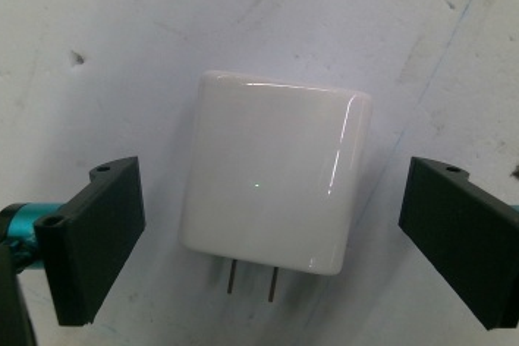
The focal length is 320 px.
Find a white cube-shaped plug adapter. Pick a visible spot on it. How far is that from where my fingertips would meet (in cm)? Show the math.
Where the fingertips would meet: pixel (270, 191), depth ≈ 11.4 cm
White cube-shaped plug adapter: pixel (280, 129), depth ≈ 8.2 cm
Ahead = object depth − fingertip depth = 8.2 − 11.4 = -3.2 cm
Right of the fingertips ≈ 0.0 cm
Down from the fingertips ≈ -1.8 cm
Straight-line distance = √(ahead² + right² + down²) = √((-3.2)² + 0.0² + (-1.8)²) = 3.7 cm
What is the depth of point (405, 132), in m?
0.105
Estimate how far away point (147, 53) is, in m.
0.111
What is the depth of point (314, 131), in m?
0.081
